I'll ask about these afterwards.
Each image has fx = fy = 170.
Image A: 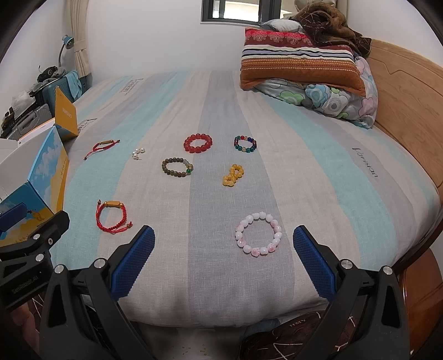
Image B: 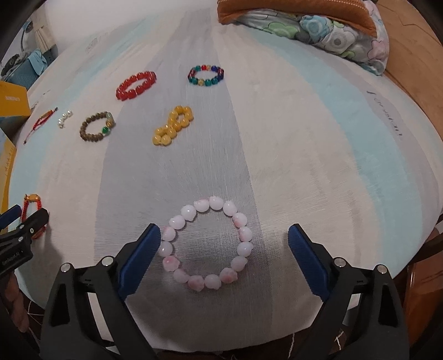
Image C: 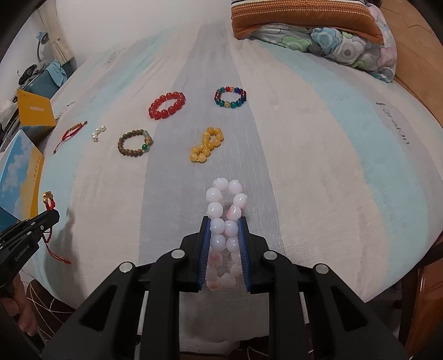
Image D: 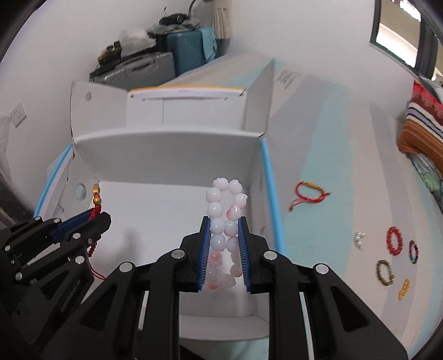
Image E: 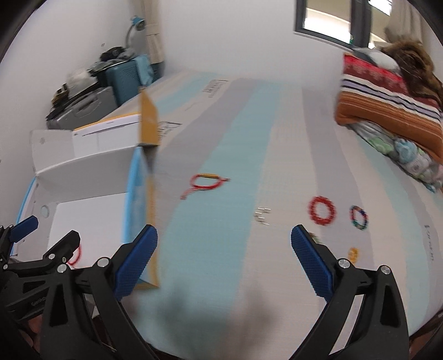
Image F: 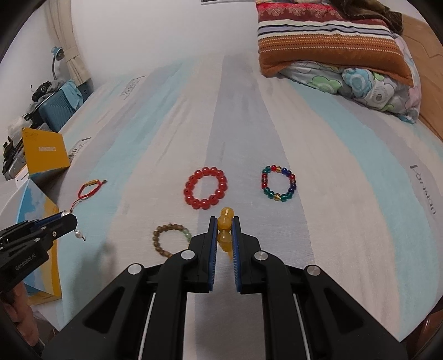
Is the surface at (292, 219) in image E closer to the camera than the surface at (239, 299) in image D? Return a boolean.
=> False
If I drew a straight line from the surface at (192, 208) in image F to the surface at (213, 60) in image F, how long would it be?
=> 35.5 inches.
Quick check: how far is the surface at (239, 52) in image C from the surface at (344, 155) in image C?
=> 19.2 inches.
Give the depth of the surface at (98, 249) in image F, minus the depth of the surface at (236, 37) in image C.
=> -15.2 inches.
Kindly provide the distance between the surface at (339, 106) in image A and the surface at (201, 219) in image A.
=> 30.9 inches.
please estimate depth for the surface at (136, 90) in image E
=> 37.4 inches.
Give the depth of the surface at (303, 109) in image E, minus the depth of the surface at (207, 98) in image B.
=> 22.1 inches.
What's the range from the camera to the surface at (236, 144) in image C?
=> 8.5 inches.
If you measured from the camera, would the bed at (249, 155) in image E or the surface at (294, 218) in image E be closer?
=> The surface at (294, 218) in image E.
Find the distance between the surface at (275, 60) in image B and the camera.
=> 11.1 inches.
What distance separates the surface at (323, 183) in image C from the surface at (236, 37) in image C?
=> 31.0 inches.
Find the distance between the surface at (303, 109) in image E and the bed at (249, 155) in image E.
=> 20.8 inches.
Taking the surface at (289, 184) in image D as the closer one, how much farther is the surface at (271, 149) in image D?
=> 2.7 inches.
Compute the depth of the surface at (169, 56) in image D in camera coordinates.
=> 27.8 inches.
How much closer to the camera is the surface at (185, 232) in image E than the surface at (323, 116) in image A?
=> 14.5 inches.
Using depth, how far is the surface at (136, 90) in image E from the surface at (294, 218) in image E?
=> 47.9 inches.
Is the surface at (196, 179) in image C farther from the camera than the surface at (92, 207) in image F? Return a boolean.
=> False
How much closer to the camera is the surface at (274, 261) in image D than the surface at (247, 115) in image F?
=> 13.4 inches.
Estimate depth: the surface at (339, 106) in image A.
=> 24.1 inches.
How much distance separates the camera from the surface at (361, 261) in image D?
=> 8.7 inches.
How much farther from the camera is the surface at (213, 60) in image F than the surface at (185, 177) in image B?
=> 25.3 inches.
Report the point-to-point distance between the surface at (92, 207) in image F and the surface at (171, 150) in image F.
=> 8.1 inches.
